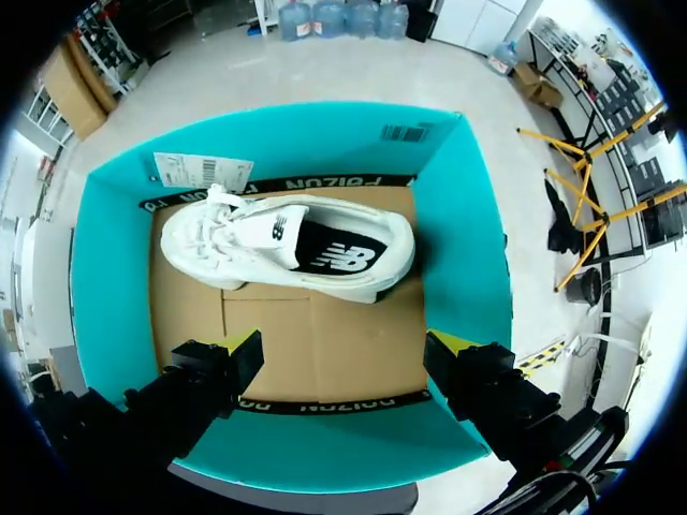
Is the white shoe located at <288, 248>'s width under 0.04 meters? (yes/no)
No

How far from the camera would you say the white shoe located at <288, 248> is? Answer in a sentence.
In this image, the depth of the white shoe located at <288, 248> is roughly 16.1 centimeters.

